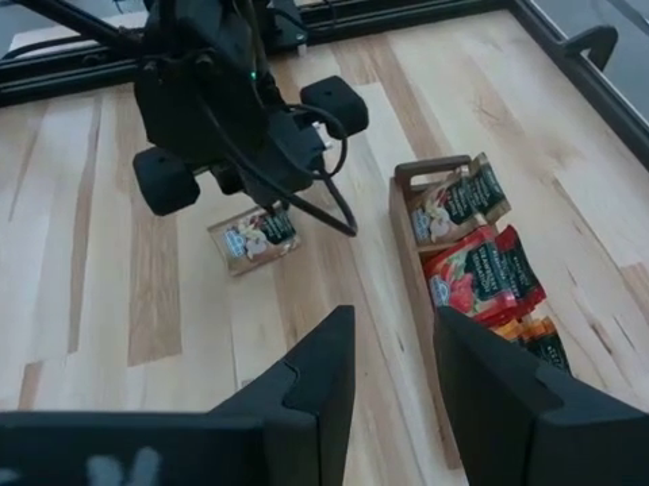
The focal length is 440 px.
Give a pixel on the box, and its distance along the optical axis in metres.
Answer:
(409, 177), 0.394 metres

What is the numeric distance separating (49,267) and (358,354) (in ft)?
1.036

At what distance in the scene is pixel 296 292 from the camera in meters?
0.402

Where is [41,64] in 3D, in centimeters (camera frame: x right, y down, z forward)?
(-37.7, -23.9, 61.0)

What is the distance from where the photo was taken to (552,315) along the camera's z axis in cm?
36.4

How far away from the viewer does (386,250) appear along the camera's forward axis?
0.417 metres

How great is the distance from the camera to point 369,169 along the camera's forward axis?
47.6cm

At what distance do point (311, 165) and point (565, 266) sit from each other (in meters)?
0.258

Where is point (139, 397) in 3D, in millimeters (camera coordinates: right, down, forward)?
(-149, 125, 363)

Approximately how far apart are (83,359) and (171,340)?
7.5cm

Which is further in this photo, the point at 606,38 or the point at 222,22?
the point at 606,38

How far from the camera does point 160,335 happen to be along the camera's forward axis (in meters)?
0.392

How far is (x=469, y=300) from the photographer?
32.3 cm

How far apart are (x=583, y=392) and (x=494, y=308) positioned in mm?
261

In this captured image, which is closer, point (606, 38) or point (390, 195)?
point (390, 195)

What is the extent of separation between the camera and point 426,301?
341mm

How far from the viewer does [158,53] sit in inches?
8.26

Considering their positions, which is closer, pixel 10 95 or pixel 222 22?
pixel 222 22
